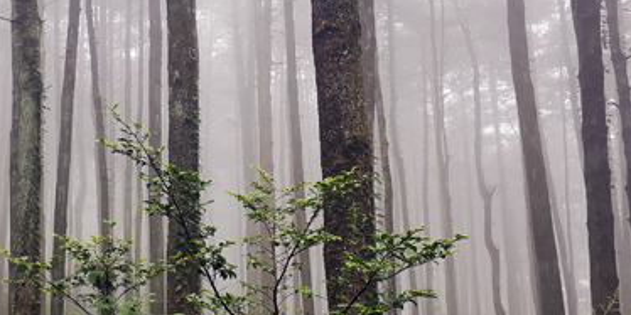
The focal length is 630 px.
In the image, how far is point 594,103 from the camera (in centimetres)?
1166

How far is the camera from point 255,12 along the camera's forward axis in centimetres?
2588

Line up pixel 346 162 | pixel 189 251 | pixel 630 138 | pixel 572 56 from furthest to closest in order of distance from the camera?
pixel 572 56 > pixel 630 138 > pixel 346 162 > pixel 189 251

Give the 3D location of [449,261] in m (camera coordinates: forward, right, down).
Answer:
(24.36, 4.82, 3.89)

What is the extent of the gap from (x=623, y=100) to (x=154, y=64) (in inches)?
494

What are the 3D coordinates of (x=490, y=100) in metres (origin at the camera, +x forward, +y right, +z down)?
(38.10, 9.72, -3.26)

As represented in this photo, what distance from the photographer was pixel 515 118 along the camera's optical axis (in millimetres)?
39836

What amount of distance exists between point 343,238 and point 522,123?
1132 centimetres

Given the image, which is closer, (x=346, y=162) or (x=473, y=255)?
(x=346, y=162)

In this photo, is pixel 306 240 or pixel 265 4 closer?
pixel 306 240

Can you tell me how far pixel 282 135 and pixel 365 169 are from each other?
2982cm

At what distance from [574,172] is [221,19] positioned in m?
28.5

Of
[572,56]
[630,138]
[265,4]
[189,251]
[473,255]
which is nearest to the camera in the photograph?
[189,251]

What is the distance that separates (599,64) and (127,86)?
16863 mm

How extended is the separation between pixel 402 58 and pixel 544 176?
2017 centimetres

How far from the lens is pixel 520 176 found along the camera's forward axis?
46.8m

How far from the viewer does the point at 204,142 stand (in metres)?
37.6

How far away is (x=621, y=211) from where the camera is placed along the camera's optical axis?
27.9 metres

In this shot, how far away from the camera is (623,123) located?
14.7 metres

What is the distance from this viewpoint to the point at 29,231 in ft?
30.2

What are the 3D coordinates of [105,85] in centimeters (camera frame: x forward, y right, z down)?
(2950, -1016, -350)

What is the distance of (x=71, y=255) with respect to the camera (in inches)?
161

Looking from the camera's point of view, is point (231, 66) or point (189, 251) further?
point (231, 66)
